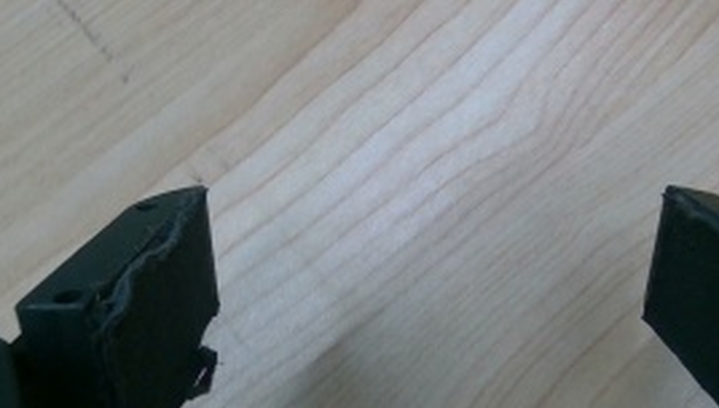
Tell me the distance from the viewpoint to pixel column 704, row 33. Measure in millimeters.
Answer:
134 millimetres
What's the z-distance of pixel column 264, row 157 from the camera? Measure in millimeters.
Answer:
144 millimetres
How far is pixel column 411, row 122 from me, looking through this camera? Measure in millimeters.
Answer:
140 millimetres
